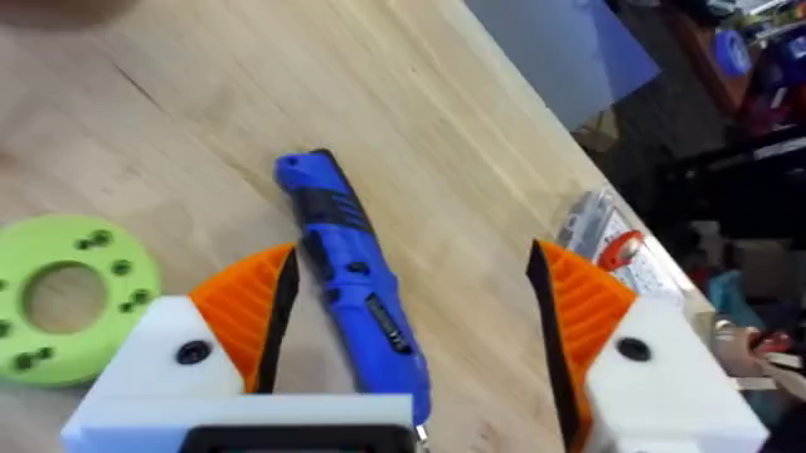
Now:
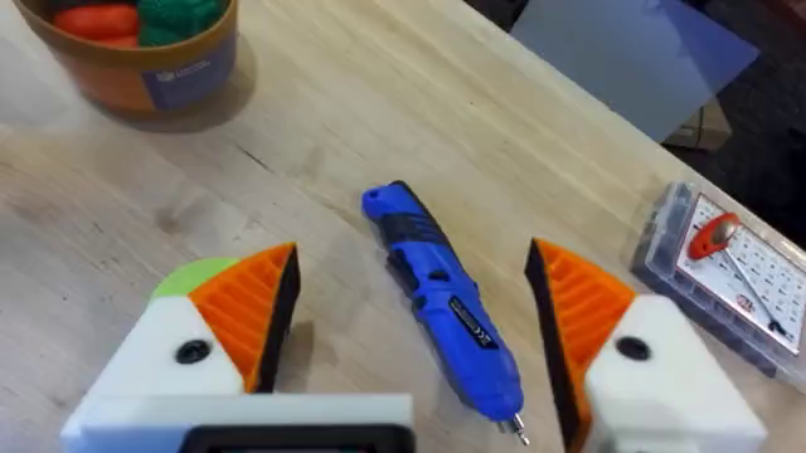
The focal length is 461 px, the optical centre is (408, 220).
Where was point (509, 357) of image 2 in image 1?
[422, 363]
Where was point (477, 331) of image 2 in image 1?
[394, 334]
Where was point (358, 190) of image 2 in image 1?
[271, 151]
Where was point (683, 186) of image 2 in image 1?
[601, 198]
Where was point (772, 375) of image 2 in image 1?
hidden
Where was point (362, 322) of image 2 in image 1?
hidden
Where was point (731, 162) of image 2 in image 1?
[611, 166]
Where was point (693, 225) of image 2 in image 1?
[604, 238]
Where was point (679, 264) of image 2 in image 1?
hidden
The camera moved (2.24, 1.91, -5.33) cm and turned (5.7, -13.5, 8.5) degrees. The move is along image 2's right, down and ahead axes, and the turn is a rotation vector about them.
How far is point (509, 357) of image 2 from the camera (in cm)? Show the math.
Same point in image 1: (422, 363)
Lens distortion: small
Without the rotation = (422, 363) rotated by (-5.7, 13.5, -8.5) degrees = (563, 410)
Shift in x = 563 − 509 = 54 px
Pixels from centre = 563 − 408 = 155 px
Depth = (focal length × move right − pixels from centre × move ahead) / shift = (461 × 2.24 − 155 × (-5.33)) / 54 = (1032.64 − (-826.15)) / 54 = 1858.79 / 54 = 34.4 cm
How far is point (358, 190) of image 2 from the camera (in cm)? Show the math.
Same point in image 1: (271, 151)
Lens distortion: small
Without the rotation = (271, 151) rotated by (-5.7, 13.5, -8.5) degrees = (379, 211)
Shift in x = 379 − 358 = 21 px
Pixels from centre = 379 − 408 = -29 px
Depth = (focal length × move right − pixels from centre × move ahead) / shift = (461 × 2.24 − (-29) × (-5.33)) / 21 = (1032.64 − 154.57) / 21 = 878.07 / 21 = 41.8 cm
